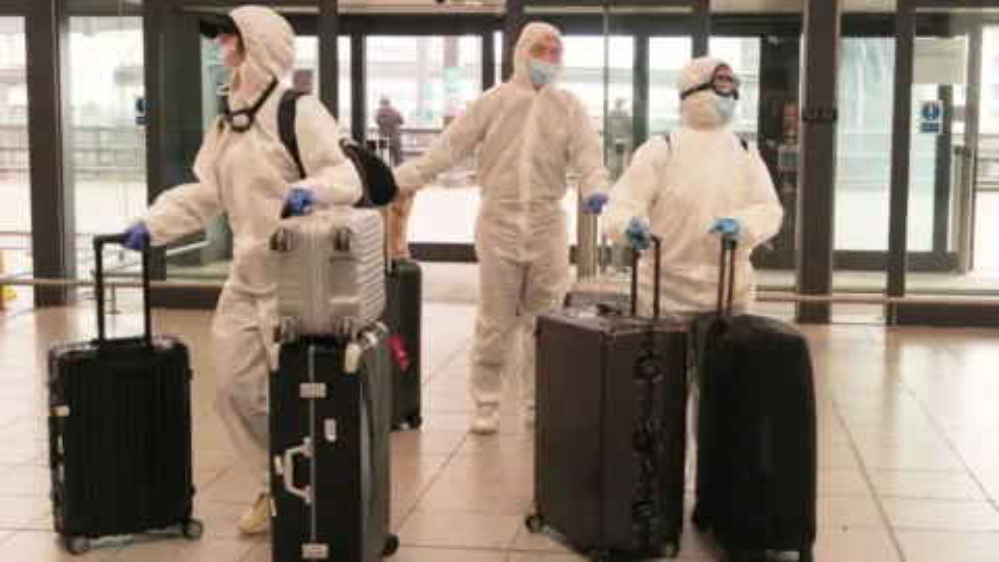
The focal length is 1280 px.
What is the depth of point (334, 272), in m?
3.252
